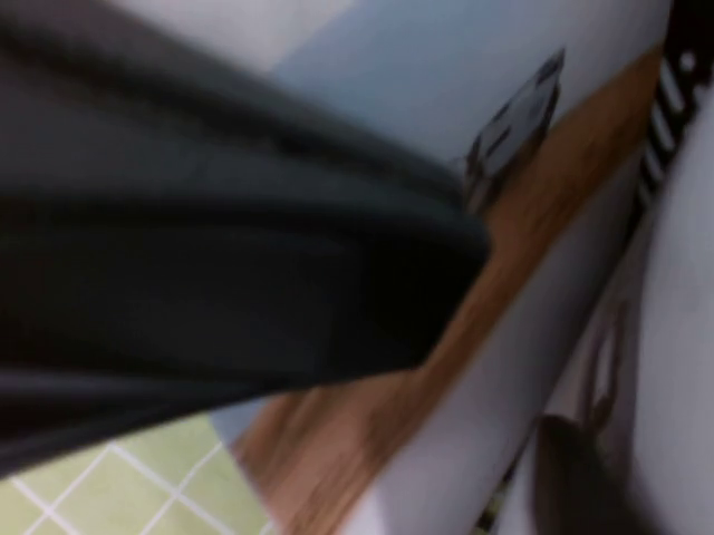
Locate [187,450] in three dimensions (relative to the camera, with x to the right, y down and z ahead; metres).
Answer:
(-0.075, 0.082, 0.316)

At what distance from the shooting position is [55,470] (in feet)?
1.04

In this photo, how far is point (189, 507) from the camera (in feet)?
0.98

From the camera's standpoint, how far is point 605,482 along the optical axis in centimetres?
9.0

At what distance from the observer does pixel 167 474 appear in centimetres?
31.0

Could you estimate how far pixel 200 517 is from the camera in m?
0.30

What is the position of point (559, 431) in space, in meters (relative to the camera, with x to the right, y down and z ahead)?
(0.032, 0.024, 0.104)

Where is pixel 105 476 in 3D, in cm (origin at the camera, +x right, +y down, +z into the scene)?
(-11.2, 9.3, 31.3)

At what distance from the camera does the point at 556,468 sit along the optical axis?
0.09 metres

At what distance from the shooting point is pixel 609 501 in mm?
85

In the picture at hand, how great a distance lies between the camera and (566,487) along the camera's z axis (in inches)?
3.46

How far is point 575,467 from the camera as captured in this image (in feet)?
0.30
